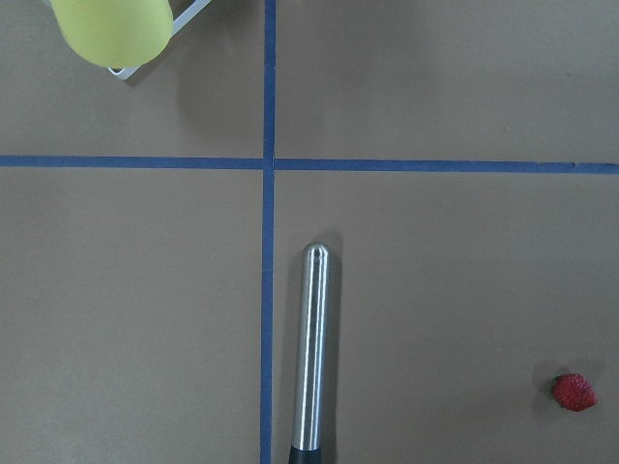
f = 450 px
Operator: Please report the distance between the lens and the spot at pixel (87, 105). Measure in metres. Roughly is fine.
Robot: The photo places the spot at pixel (87, 105) at a depth of 0.39 m.
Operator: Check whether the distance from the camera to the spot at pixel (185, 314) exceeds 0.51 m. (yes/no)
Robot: No.
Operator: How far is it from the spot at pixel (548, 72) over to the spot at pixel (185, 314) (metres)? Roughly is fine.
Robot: The distance from the spot at pixel (548, 72) to the spot at pixel (185, 314) is 0.38 m.
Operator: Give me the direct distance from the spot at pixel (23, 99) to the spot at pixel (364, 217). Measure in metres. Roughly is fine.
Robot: The direct distance between the spot at pixel (23, 99) and the spot at pixel (364, 217) works out to 0.32 m.
